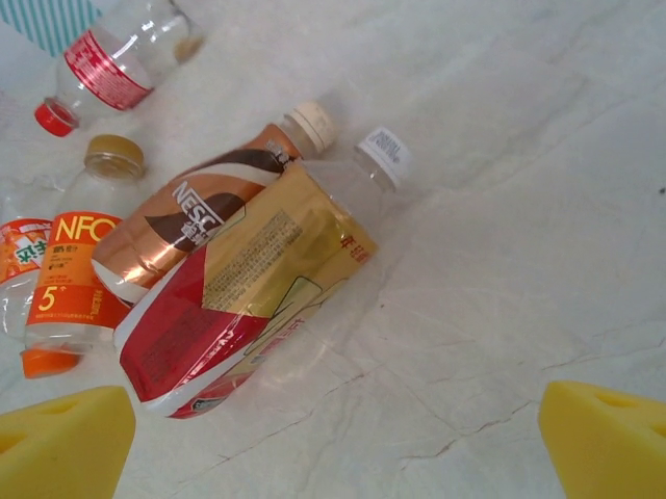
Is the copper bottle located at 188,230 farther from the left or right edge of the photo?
right
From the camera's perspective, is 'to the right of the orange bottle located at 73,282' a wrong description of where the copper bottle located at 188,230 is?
no
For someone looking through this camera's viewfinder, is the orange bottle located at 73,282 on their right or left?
left
